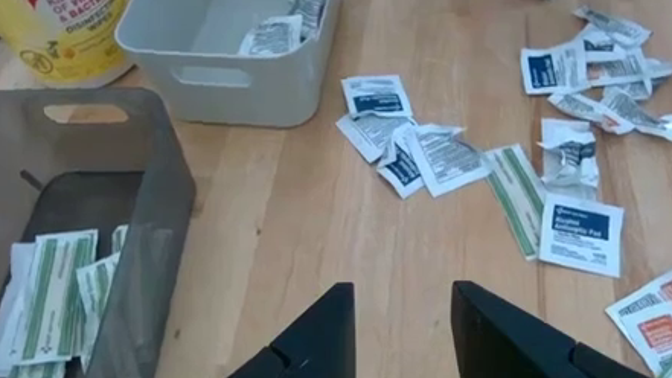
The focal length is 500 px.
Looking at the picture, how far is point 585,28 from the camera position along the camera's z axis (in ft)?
1.367

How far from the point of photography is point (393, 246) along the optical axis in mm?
330

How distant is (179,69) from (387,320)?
8.67 inches

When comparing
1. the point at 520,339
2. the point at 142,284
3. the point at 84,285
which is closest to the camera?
the point at 520,339

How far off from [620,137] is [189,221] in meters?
0.321

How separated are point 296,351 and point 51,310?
29.9 centimetres

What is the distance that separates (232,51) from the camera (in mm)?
442

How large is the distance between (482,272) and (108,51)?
0.340m

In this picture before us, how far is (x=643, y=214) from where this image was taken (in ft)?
1.061

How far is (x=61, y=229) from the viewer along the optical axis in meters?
0.359

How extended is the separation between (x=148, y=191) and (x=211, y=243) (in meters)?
0.072

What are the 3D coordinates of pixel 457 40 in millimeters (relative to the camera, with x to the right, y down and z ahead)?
(106, -128, 427)

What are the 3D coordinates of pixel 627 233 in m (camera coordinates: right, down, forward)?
(0.193, 0.030, 0.317)

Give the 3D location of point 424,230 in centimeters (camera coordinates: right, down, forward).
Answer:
(6.1, 2.9, 33.4)

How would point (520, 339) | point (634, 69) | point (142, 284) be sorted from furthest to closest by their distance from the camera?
point (634, 69), point (142, 284), point (520, 339)

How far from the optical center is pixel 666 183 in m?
0.334

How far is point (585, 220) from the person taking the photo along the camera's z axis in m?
0.323

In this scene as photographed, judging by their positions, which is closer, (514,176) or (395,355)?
(395,355)

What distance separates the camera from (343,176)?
364 millimetres

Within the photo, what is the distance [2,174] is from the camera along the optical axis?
1.134ft

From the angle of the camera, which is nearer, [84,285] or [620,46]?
[84,285]

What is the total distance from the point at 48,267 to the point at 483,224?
293 mm

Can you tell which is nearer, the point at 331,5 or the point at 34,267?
the point at 34,267
